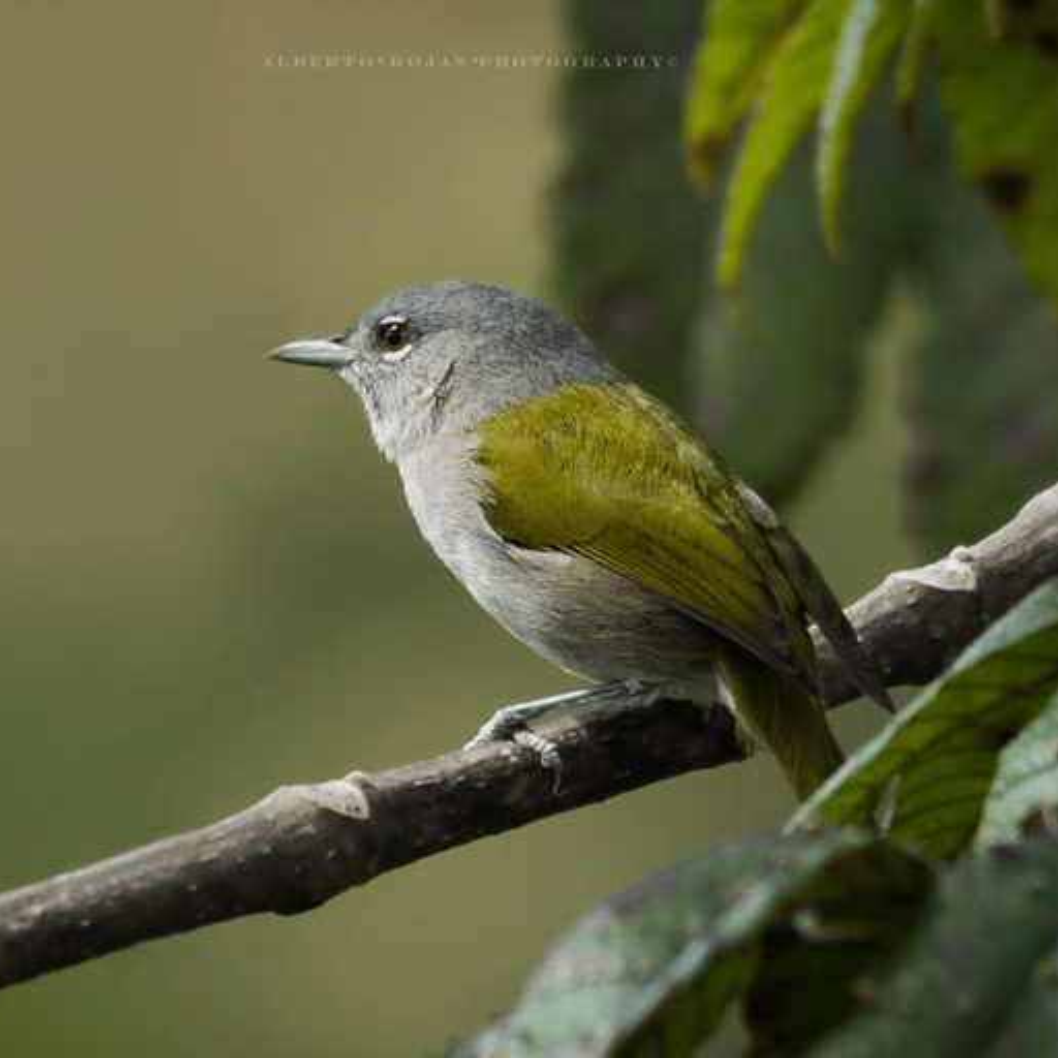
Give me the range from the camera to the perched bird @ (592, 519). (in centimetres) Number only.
36.7

